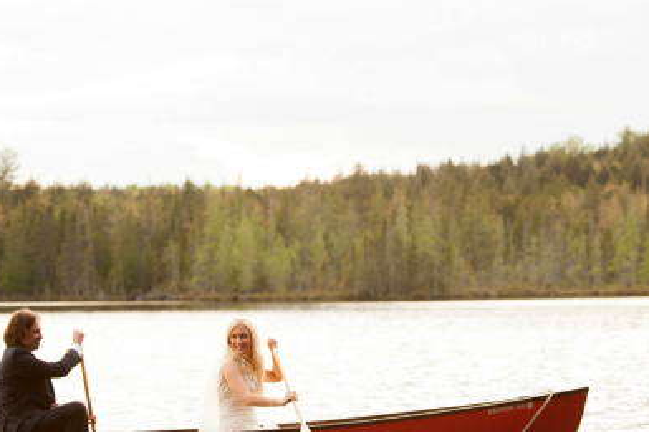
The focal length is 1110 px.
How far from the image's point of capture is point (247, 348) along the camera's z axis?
12935mm

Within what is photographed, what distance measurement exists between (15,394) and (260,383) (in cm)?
305

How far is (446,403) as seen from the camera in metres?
25.3

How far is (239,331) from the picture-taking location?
1282cm

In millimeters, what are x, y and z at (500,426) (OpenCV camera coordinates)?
(2367, 2825, 14873)

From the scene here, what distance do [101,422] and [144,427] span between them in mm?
1450

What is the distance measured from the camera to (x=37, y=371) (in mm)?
12909

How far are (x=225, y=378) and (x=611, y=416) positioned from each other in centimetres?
1152

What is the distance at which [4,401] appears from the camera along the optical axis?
13.6 metres

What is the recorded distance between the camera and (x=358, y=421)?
14.5m

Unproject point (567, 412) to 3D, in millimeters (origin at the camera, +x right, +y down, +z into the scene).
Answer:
(3317, 2698, 15183)

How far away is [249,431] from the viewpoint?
13870 mm

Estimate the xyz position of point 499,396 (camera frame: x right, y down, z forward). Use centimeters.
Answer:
(425, 440, 2701)

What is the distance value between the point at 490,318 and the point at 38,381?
66442 mm

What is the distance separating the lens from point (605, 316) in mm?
76818

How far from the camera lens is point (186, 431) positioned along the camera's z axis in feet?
49.6

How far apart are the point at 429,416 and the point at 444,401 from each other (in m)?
11.4
